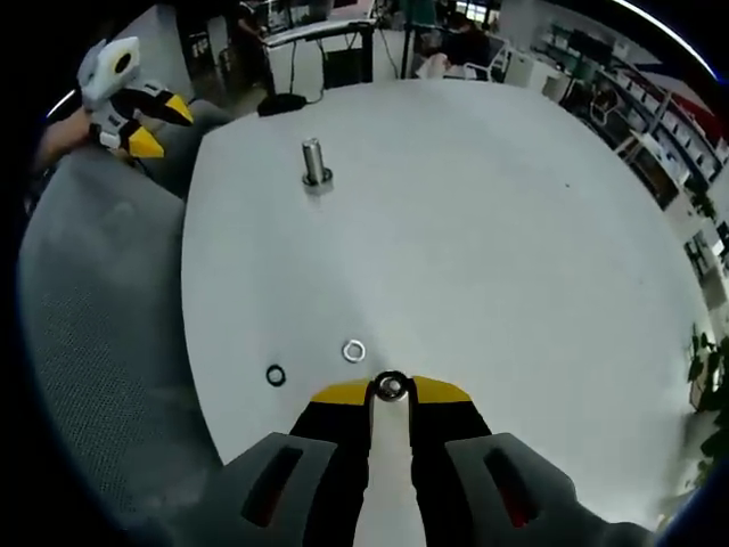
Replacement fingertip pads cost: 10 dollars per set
**Question:** I want to know how far the spot at pixel (522, 180) is from the spot at (313, 162). Tell me briefly.
**Answer:** 29.8 cm or so.

**Question:** Checking: how far is the spot at (313, 162) from my camera right now? Tell me briefly.
**Answer:** Roughly 23.6 cm from the viewpoint.

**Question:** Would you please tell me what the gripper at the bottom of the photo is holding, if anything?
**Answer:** A small round metal nut or ring

**Question:** i need the depth for the spot at pixel (299, 236)
Tell me briefly.
**Answer:** Around 24.5 cm.

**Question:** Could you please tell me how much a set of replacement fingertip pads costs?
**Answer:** A set of replacement fingertip pads costs 10 dollars.

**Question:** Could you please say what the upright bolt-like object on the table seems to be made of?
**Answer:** It seems to be made of shiny, silver-coloured metal.

**Question:** I'm trying to figure out if the spot at (478, 228) or the washer at (391, 386) is closer to the camera. Which? Answer in a sentence.
**Answer:** I'd say the washer.

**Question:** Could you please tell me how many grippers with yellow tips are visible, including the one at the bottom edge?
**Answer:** Two grippers

